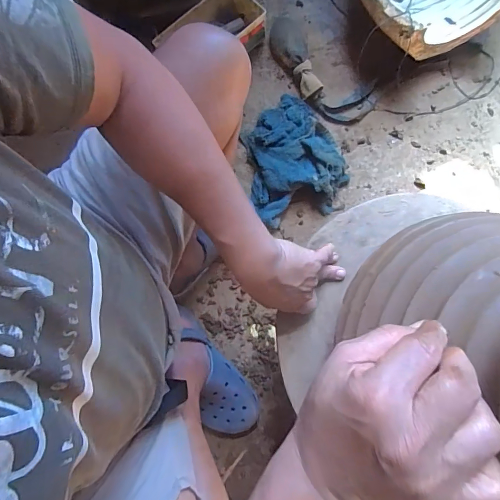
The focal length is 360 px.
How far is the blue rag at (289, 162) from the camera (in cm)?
80.6
